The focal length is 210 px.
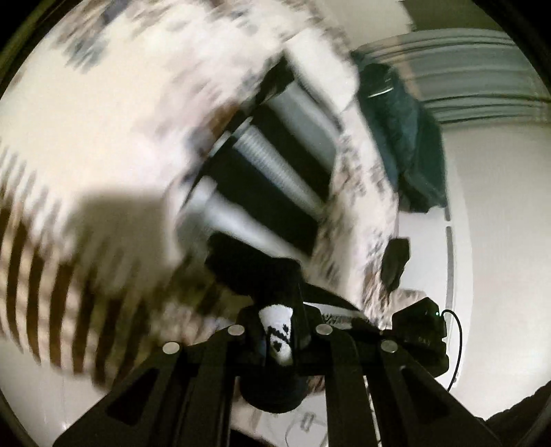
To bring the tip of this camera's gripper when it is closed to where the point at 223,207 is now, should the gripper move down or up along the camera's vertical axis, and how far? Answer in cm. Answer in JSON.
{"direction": "up", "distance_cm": 6.1}

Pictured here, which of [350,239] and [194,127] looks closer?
[194,127]

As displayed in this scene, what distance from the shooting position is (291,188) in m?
0.305

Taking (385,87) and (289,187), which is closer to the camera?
(289,187)

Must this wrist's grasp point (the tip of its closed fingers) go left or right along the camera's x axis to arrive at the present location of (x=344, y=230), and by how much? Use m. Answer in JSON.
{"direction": "right", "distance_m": 0.163}

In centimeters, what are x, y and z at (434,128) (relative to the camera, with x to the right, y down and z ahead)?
(89.9, -58.5, 83.5)

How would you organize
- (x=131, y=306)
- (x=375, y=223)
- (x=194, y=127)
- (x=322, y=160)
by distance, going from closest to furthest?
(x=131, y=306), (x=194, y=127), (x=322, y=160), (x=375, y=223)

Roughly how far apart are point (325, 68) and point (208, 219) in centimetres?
52.9

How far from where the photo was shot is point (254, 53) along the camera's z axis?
0.283m

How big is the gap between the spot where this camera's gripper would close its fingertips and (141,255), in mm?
130

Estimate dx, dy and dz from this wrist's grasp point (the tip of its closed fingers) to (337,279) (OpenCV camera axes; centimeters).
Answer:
(13.8, 7.0, 32.1)

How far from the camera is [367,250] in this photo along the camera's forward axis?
1.978 ft

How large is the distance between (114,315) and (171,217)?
112 millimetres

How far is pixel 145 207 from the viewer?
6.72 inches

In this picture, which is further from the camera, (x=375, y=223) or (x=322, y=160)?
(x=375, y=223)

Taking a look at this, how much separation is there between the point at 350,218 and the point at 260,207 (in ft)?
1.075

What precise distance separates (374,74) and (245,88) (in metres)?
0.717

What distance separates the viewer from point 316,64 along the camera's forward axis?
1.358ft

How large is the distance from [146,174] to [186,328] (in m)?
0.161

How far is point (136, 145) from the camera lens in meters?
0.156

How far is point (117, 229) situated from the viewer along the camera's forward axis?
5.95 inches

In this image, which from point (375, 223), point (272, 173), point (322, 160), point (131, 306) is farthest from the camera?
point (375, 223)

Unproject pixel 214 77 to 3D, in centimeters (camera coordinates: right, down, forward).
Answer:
(-8.4, -21.1, 22.4)

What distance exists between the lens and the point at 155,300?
174mm

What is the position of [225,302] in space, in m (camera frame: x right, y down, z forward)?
(-0.059, 0.083, 0.234)

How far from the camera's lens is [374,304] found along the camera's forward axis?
2.200 feet

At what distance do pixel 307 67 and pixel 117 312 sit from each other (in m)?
0.568
